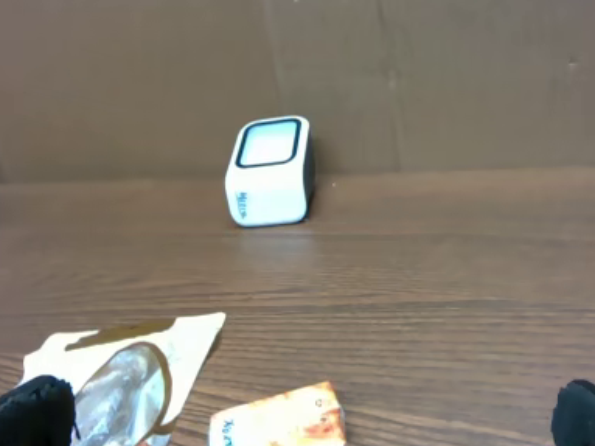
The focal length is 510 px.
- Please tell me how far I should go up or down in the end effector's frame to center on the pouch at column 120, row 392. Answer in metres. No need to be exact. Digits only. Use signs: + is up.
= -0.19
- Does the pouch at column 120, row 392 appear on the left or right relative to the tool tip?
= left
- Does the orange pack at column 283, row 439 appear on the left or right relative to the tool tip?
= left
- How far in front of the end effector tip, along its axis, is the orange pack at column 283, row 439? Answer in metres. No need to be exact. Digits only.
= 0.13
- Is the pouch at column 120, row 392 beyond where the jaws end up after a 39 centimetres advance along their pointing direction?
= no
